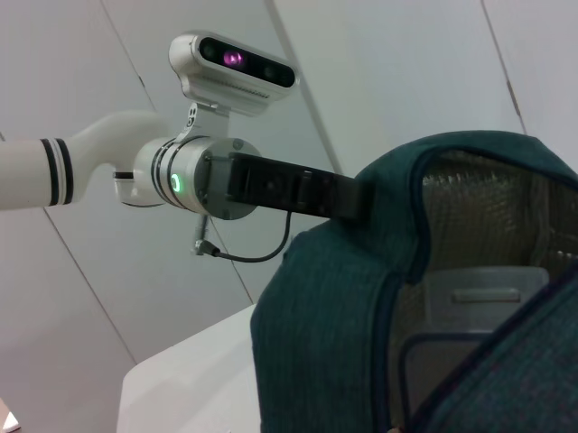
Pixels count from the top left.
1. Guess how far the surface at <97, 242> is from the lens. Report lengths in feet. Round it. Answer in JSON.
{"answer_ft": 5}
2. How long would a straight line from the surface at <188, 249> to the surface at <158, 414> be? Report lengths in feet. Round it. Answer in JSON.
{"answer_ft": 3}
3. Is the distance from the camera to the surface at <29, 27> smaller than the distance from the camera to the surface at <265, 82>? Answer in JSON.
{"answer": false}
4. How big is the depth gap between the surface at <98, 76> and the surface at <158, 414>? Report lengths in feet. Round it. Answer in JSON.
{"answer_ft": 3}
5. Report the depth value at the surface at <6, 41>. Report lengths in feet. Round it. Answer in JSON.
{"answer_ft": 4}
6. So how far is the surface at <265, 82> from the surface at <6, 41>? Report lengths in feet. Round it. Answer in JSON.
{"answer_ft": 4}
